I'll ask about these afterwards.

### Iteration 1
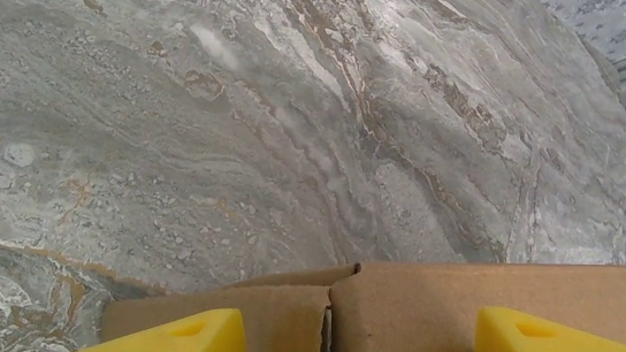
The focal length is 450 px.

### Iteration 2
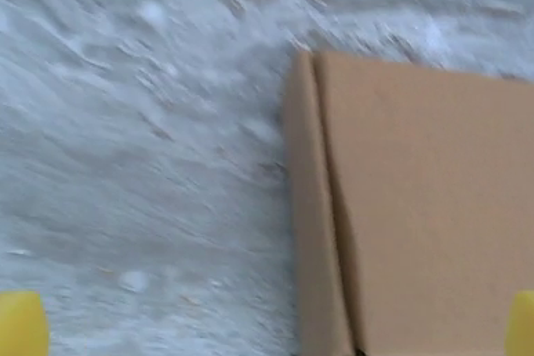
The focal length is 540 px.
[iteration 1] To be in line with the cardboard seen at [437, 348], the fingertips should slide 0.018 m to the right.
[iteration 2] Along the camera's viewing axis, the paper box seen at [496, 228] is 0.256 m out.
